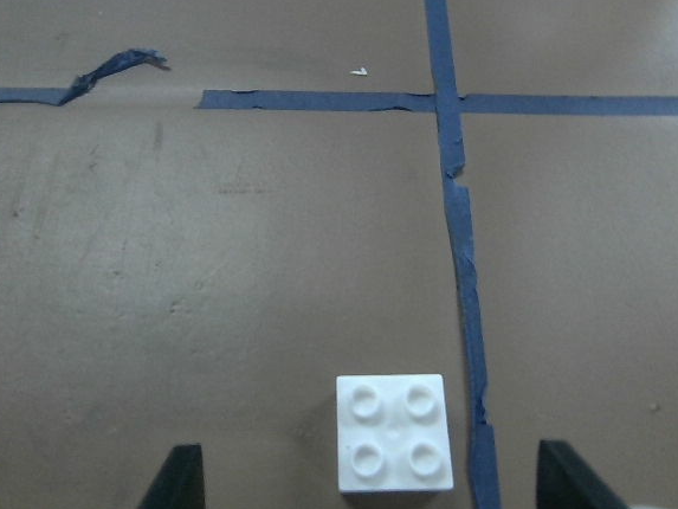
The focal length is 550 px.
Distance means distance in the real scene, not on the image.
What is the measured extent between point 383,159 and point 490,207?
0.046 m

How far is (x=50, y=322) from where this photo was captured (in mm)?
191

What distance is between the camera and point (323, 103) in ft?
0.769

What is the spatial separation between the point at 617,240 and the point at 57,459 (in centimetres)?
20.9

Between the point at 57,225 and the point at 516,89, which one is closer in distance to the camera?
the point at 57,225

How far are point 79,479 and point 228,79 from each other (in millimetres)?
166

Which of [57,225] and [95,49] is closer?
[57,225]

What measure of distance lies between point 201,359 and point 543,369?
11.6cm

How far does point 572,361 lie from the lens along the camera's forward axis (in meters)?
0.189

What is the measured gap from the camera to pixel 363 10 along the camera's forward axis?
0.259 m

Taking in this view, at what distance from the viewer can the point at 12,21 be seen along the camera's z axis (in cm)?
25.2

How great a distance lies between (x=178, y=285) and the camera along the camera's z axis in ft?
0.648

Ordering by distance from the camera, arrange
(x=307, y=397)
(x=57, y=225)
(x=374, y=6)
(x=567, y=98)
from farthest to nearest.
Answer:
(x=374, y=6)
(x=567, y=98)
(x=57, y=225)
(x=307, y=397)

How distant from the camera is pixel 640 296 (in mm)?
200

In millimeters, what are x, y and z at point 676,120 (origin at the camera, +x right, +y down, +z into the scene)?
(142, -57, 234)

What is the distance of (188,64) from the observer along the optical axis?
24.2cm

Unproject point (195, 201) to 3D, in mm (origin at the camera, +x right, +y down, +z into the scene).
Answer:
(-56, -20, 213)

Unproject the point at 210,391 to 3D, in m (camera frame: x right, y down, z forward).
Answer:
(-0.043, 0.045, 0.182)

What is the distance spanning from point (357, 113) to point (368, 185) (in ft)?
0.118

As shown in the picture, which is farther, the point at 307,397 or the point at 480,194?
the point at 480,194

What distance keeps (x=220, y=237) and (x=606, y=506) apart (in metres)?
0.148

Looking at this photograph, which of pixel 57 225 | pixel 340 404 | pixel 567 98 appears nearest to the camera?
pixel 340 404

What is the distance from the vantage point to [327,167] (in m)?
0.221
